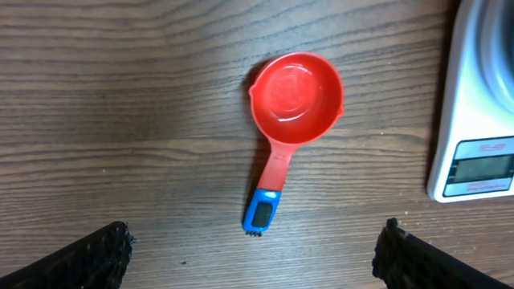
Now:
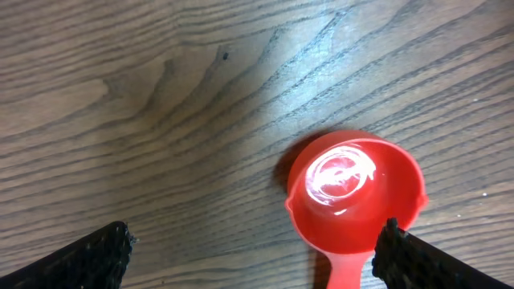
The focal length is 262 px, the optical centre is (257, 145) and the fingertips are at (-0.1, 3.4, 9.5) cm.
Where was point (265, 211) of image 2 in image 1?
[229, 109]
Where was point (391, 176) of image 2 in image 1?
[324, 88]
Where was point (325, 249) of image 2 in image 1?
[270, 135]
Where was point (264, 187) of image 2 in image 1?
[233, 89]
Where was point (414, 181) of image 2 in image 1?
[338, 93]
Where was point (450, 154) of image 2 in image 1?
[366, 98]
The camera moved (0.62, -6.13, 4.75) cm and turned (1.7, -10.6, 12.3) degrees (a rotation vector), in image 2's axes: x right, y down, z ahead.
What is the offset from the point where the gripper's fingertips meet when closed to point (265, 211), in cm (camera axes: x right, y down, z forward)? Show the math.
Match in image 1: (229, 109)
Lens distortion: small
Without the rotation = (229, 109) rotated by (-1.7, 10.6, -12.3) degrees = (271, 119)
Shift in y = 119 - 211 = -92 px
Pixels from centre = 119 - 145 = -26 px
Depth = (focal length × move down - pixels from centre × move ahead) / shift = (262 × (-6.13) - (-26) × 4.75) / (-92) = (-1606.06 - (-123.5)) / (-92) = -1482.56 / (-92) = 16.1 cm
Right of the camera = (x - centre x) × depth / focal length = (265 - 257) × 16.1 / 262 = 0.5 cm
Down from the camera = (y - centre y) × depth / focal length = (211 - 145) × 16.1 / 262 = 4.1 cm
From the fingertips = (right, down, depth) - fingertips = (0.5, 4.1, 16.1) - (-0.1, 3.4, 9.5) = (0.6, 0.7, 6.6) cm
Between the fingers? no
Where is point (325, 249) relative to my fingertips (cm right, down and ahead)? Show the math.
Match in image 1: (270, 135)
Lens distortion: small
Without the rotation = (270, 135) rotated by (-1.7, 10.6, -12.3) degrees = (318, 135)
Shift in y = 135 - 249 = -114 px
Pixels from centre = 135 - 145 = -10 px
Depth = (focal length × move down - pixels from centre × move ahead) / shift = (262 × (-6.13) - (-10) × 4.75) / (-114) = (-1606.06 - (-47.5)) / (-114) = -1558.56 / (-114) = 13.7 cm
Right of the camera = (x - centre x) × depth / focal length = (325 - 257) × 13.7 / 262 = 3.6 cm
Down from the camera = (y - centre y) × depth / focal length = (249 - 145) × 13.7 / 262 = 5.4 cm
From the fingertips = (right, down, depth) - fingertips = (3.6, 5.4, 13.7) - (-0.1, 3.4, 9.5) = (3.7, 2.0, 4.2) cm
Between the fingers? no
